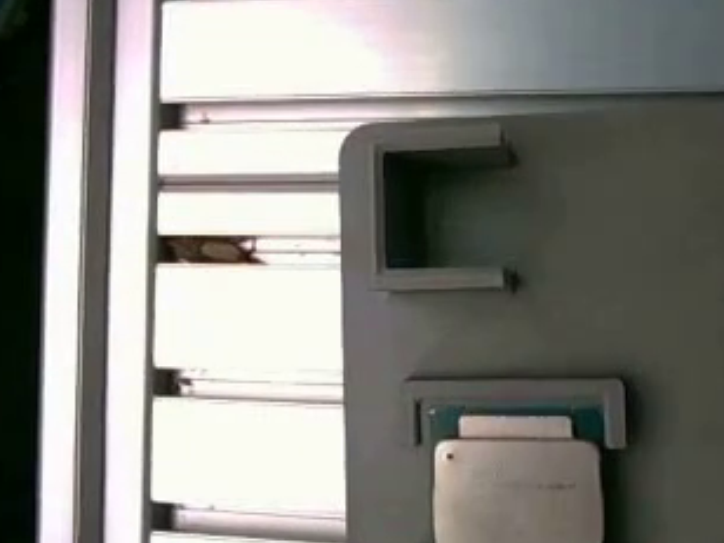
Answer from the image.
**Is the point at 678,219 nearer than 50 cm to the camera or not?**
Yes.

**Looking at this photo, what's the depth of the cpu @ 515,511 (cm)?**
22.9

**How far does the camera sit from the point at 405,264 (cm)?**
23.4

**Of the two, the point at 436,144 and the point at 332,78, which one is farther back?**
point at 332,78

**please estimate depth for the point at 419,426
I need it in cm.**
24.2

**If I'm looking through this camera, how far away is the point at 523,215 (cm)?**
24.4

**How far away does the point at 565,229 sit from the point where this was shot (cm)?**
24.1

